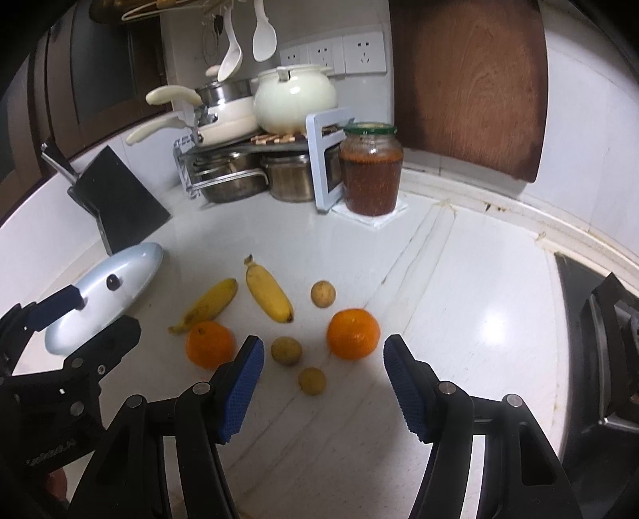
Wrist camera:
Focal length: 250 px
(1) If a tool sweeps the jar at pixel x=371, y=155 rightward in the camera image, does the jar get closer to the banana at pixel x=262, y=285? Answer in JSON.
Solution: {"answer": "no"}
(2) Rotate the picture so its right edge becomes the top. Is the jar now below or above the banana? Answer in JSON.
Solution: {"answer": "above"}
